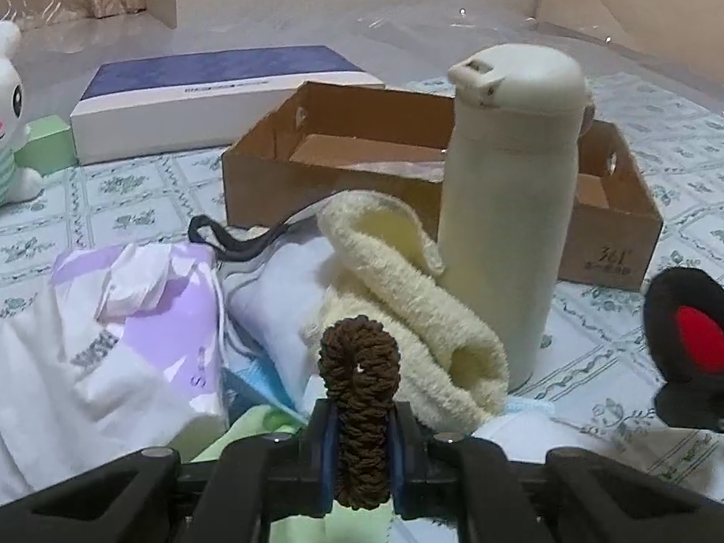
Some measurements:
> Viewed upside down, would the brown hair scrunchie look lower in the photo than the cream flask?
no
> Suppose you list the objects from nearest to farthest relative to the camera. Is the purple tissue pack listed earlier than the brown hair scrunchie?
no
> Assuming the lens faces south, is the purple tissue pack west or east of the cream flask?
east
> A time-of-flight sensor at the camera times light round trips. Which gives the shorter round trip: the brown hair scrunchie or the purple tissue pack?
the brown hair scrunchie
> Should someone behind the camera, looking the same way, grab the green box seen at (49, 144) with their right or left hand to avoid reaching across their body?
left
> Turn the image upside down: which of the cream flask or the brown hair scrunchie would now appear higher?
the brown hair scrunchie
